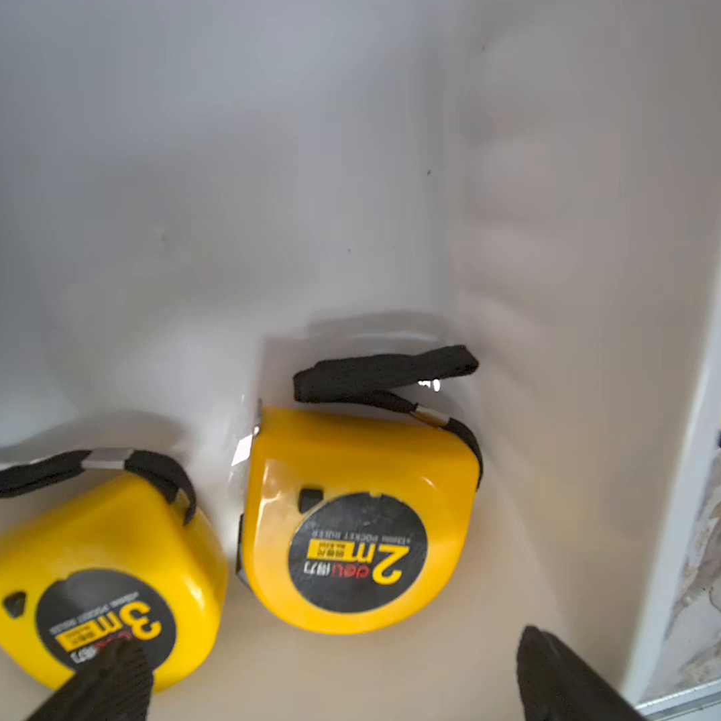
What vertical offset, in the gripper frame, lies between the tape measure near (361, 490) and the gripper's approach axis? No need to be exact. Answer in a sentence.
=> Move 2 cm up.
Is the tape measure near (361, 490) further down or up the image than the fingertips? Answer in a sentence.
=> In the image, the tape measure near (361, 490) appears further up.
